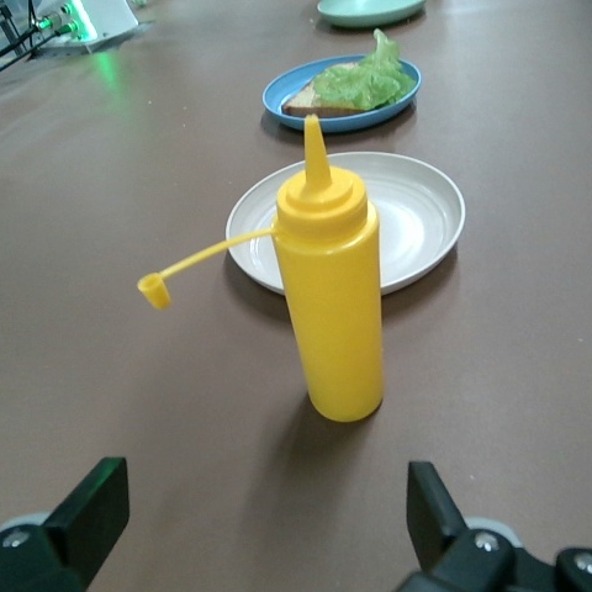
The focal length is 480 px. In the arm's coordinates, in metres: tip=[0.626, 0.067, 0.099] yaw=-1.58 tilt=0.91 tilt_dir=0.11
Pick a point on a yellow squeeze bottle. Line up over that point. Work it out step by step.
Yellow squeeze bottle: at (323, 228)
Going straight down, the gripper lands at: (316, 562)
Error right in the picture ≈ 0.026 m
Error up in the picture ≈ 0.081 m
Picture right, in the arm's axes = (cos(yaw), sin(yaw)) = (cos(-1.58), sin(-1.58)) = (-0.009, -1.000)
Picture up, in the arm's axes = (-sin(yaw), cos(yaw)) = (1.000, -0.009)
Move = error right × picture right + error up × picture up = 0.026 × (-0.009, -1.000) + 0.081 × (1.000, -0.009) = (0.081, -0.027) m
Goal = tip + move = (0.626, 0.067) + (0.081, -0.027) = (0.707, 0.040) m
Distance to move = √(0.081² + (-0.027)²) = 0.085 m
Lined up before the move (within 0.02 m)? 0.085 ≥ 0.02, so no
